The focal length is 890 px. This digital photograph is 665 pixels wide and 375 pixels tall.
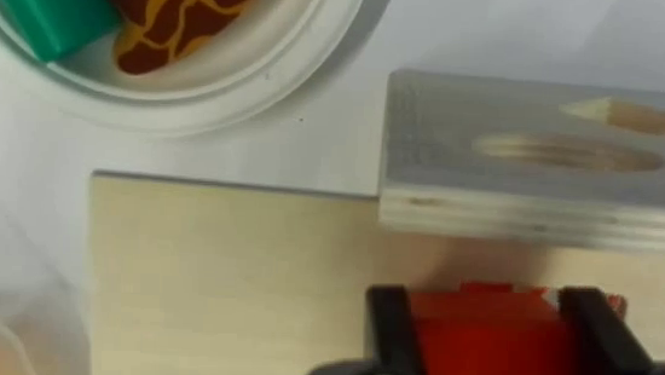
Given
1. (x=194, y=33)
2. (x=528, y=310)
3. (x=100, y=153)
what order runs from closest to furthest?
(x=528, y=310)
(x=194, y=33)
(x=100, y=153)

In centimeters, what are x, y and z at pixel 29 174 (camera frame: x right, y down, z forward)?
(-11.1, -0.4, 32.4)

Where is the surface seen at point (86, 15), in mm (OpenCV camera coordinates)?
(-77, -53, 280)

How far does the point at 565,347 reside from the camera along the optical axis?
0.519 feet

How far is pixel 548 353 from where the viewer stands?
0.518 feet

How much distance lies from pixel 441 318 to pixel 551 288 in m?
0.04

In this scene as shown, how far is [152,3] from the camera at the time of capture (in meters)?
0.29

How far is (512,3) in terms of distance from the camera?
0.30 metres

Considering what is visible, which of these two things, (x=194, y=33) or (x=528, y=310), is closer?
(x=528, y=310)

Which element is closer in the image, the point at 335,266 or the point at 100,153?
the point at 335,266

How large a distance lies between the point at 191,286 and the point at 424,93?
106 mm

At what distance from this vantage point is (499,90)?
0.28 meters

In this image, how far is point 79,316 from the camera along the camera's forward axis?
1.104 ft

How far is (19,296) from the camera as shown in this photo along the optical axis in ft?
1.10

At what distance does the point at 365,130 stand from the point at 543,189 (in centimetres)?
14.8

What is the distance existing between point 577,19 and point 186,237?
17.1 centimetres

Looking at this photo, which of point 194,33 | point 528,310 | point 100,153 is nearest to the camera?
point 528,310

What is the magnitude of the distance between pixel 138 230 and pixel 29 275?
0.17 meters

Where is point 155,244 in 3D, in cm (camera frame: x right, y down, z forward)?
(-3.8, 1.2, 18.7)

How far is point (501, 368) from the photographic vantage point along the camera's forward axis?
0.515ft

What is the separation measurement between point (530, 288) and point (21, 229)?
213 mm

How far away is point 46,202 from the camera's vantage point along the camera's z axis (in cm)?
32.7
